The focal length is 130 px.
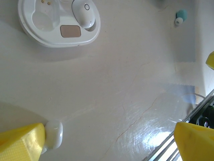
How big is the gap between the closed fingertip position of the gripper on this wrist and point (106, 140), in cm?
6.4

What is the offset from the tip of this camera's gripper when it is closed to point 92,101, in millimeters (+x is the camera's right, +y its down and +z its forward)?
(-16, -14, 39)

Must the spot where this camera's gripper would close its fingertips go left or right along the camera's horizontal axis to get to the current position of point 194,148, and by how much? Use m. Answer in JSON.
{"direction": "right", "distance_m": 0.047}

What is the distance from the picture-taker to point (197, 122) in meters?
0.328

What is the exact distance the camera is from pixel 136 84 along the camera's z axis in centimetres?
17.6

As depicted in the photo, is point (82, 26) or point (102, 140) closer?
point (82, 26)

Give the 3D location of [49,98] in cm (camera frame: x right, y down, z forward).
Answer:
(-4.7, 1.5, 10.6)

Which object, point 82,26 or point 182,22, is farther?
point 182,22

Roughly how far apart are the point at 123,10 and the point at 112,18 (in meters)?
0.021

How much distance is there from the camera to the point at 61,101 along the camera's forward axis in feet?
0.368

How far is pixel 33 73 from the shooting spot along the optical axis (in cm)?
9.7

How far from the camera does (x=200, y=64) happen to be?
33.7 centimetres

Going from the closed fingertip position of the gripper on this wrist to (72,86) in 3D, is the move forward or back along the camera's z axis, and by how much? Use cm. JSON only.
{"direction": "forward", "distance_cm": 2.4}

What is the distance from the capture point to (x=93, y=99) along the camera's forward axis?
133 millimetres

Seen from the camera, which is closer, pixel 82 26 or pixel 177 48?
pixel 82 26

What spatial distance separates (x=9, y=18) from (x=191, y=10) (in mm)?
330

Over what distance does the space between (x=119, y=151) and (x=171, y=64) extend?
170mm

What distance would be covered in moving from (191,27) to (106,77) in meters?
0.258

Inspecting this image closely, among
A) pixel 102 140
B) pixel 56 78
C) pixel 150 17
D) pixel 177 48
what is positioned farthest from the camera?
pixel 177 48

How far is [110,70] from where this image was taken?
0.477 ft

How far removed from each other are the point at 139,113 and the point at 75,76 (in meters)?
0.111

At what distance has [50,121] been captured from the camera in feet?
0.353

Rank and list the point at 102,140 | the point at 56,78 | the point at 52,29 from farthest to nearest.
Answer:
the point at 102,140
the point at 56,78
the point at 52,29

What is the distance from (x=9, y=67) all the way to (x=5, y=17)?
32mm

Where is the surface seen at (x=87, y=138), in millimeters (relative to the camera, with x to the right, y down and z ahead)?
(-20, 58, 132)

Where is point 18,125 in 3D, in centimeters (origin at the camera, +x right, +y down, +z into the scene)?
(-6.4, 3.2, 9.4)

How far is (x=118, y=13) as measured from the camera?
146 millimetres
